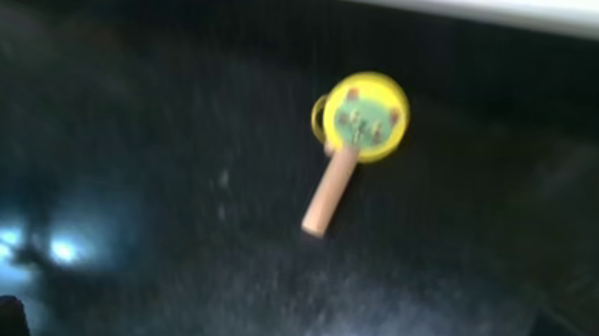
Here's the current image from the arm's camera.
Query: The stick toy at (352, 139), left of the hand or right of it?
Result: Right.
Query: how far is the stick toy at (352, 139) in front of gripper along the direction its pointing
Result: 18.6 cm.
